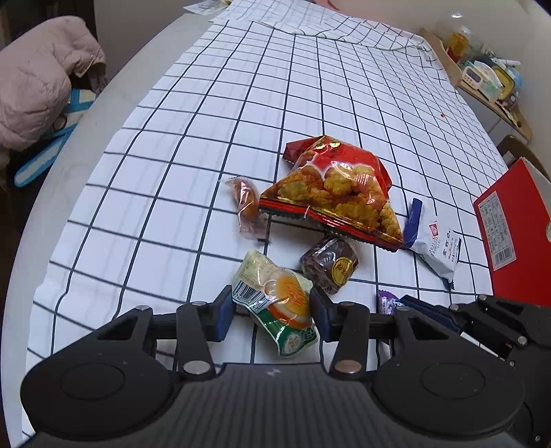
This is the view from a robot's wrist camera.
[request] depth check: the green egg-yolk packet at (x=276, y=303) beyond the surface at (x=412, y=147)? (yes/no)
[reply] No
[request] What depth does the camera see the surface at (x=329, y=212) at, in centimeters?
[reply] Somewhere near 17.1 centimeters.
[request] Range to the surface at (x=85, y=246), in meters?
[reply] Looks like 0.160 meters.
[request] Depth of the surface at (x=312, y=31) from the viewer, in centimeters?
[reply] Its depth is about 44.0 centimeters.
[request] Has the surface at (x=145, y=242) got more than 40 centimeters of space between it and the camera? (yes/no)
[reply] No
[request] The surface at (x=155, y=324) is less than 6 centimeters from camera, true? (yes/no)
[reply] No
